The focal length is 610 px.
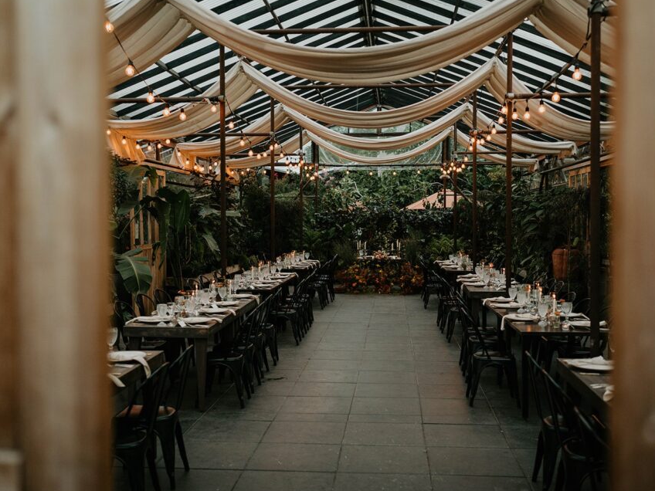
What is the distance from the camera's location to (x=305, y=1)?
10226 mm

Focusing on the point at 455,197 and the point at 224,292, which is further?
the point at 455,197

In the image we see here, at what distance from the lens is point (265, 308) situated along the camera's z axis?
632 cm

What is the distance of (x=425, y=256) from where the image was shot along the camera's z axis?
47.2 ft

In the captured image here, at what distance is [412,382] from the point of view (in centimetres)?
602

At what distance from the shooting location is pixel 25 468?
119cm

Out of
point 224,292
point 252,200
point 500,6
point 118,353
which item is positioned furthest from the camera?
point 252,200

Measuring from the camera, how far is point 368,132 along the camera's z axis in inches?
834

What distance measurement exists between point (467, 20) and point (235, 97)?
501cm

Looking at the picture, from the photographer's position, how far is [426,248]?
48.8 ft

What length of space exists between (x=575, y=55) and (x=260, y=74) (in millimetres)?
4618

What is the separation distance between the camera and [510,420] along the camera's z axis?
15.9ft

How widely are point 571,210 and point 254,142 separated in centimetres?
865

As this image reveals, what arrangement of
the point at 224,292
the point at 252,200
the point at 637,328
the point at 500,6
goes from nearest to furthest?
1. the point at 637,328
2. the point at 500,6
3. the point at 224,292
4. the point at 252,200

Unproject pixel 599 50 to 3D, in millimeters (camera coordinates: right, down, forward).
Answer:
(1961, -1408, 4345)

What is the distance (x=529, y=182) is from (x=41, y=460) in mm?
15913

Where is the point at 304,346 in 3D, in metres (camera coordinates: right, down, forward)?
(-0.29, 1.29, 7.85)

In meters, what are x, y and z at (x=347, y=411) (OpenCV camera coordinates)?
(0.17, 1.39, 5.11)

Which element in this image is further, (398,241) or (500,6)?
(398,241)

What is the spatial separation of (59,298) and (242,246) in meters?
12.4

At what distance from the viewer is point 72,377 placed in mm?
1190

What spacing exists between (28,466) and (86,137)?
645 mm
